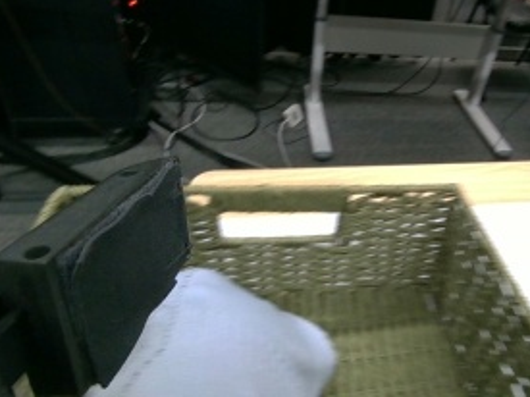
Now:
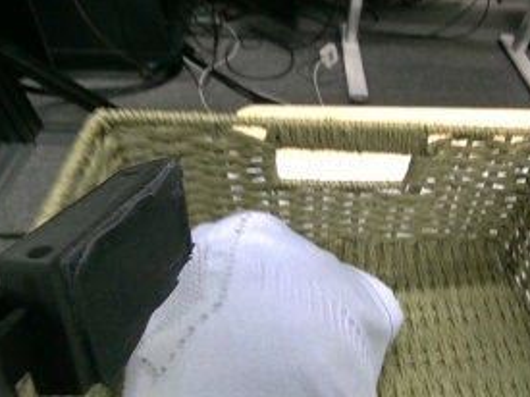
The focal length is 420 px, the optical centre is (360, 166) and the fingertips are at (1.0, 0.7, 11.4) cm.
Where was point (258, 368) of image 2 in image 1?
out of view
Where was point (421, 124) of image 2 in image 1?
[341, 186]
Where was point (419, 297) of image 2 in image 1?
[356, 340]
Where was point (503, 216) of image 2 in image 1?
[429, 262]
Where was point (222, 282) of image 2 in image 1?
[165, 331]
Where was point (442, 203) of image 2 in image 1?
[372, 252]
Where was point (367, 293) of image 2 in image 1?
[300, 336]
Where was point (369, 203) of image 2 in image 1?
[307, 256]
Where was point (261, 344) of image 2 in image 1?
[197, 380]
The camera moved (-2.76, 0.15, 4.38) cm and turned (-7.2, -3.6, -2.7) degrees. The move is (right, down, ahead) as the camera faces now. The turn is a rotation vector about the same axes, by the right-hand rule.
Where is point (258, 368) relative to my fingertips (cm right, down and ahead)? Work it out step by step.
Match in image 1: out of view, so can't triangulate
Depth by eye ≈ 15.6 cm
Right of the camera = (x − centre x) × depth / focal length = (258 − 360) × 15.6 / 420 = -3.8 cm
Down from the camera = (y − centre y) × depth / focal length = (368 − 166) × 15.6 / 420 = 7.5 cm
From the fingertips = (right, down, depth) − fingertips = (-3.8, 7.5, 15.6) − (1.0, 0.7, 11.4) = (-4.8, 6.8, 4.2) cm
Would the fingertips close on that exact spot? no
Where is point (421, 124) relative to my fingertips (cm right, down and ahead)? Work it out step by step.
Match in image 1: (341, 186)
Lens distortion: small
Corrected for the turn = (341, 186) rotated by (7.2, 3.6, 2.7) degrees = (368, 133)
Shift in x = 368 − 421 = -53 px
Pixels from centre = 368 − 360 = 8 px
Depth = (focal length × move right − pixels from centre × move ahead) / shift = (420 × (-2.76) − 8 × 4.38) / (-53) = (-1159.2 − 35.04) / (-53) = -1194.24 / (-53) = 22.5 cm
Right of the camera = (x − centre x) × depth / focal length = (421 − 360) × 22.5 / 420 = 3.3 cm
Down from the camera = (y − centre y) × depth / focal length = (124 − 166) × 22.5 / 420 = -2.2 cm
From the fingertips = (right, down, depth) − fingertips = (3.3, -2.2, 22.5) − (1.0, 0.7, 11.4) = (2.3, -2.9, 11.1) cm
Would the fingertips close on that exact spot? no
